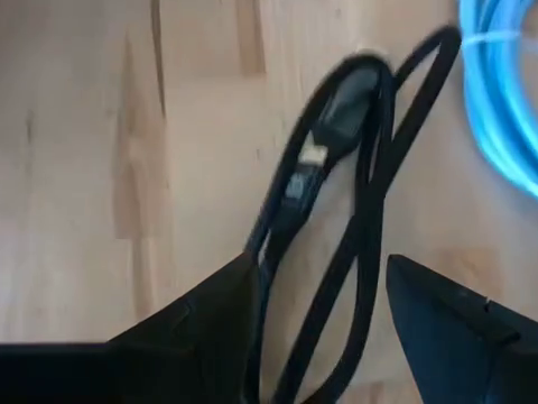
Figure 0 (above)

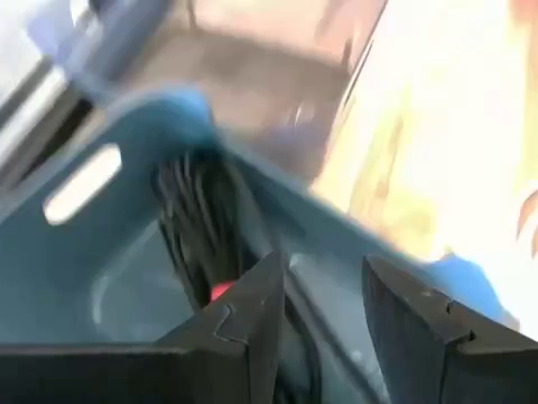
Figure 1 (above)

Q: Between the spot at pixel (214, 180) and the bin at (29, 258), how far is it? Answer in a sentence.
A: A straight line from the bin at (29, 258) to the spot at pixel (214, 180) would be 4.0 inches long.
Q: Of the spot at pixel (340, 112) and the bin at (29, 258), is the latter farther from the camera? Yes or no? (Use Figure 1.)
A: No
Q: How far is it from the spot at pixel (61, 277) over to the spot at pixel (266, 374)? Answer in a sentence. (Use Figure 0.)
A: Going straight from the spot at pixel (61, 277) to the spot at pixel (266, 374) covers 3.6 inches.
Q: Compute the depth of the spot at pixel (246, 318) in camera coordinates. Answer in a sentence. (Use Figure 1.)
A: In camera coordinates, the spot at pixel (246, 318) has a depth of 2.6 inches.
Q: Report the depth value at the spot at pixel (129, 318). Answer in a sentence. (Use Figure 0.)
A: The camera is separated from the spot at pixel (129, 318) by 5.8 inches.
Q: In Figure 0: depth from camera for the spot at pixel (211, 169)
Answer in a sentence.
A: The spot at pixel (211, 169) is at a depth of 6.2 inches.
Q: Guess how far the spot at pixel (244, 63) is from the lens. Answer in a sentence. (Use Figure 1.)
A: Seen from the camera, the spot at pixel (244, 63) lies at a depth of 12.3 inches.
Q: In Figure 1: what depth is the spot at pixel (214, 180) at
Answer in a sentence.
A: The spot at pixel (214, 180) has a depth from the camera of 8.6 inches.
